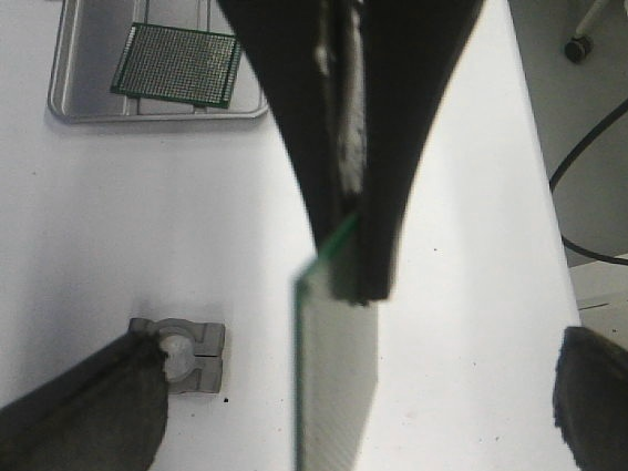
<question>How far is it from the fingertips to the board at 331,410?</question>
<answer>1.2 cm</answer>
